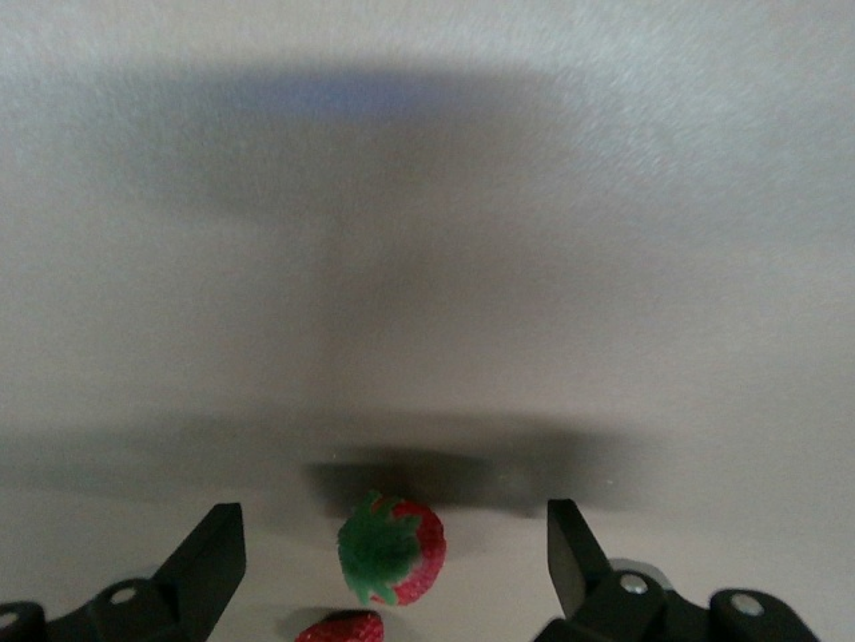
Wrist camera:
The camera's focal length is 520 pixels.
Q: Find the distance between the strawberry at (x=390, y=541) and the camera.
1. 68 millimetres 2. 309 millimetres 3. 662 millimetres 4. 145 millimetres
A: 4.
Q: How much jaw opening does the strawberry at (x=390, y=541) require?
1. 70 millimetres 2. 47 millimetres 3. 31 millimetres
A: 3.
